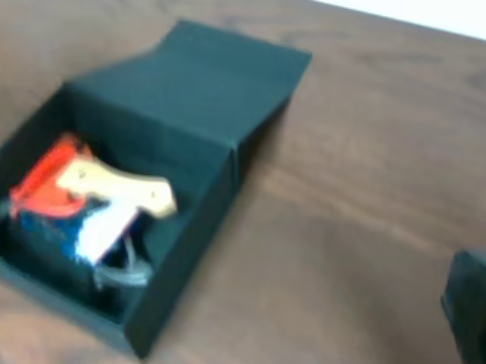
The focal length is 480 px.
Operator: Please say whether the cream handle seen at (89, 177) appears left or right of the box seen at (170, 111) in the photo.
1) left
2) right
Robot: 1
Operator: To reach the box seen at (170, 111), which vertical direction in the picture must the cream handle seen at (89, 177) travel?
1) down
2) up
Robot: 2
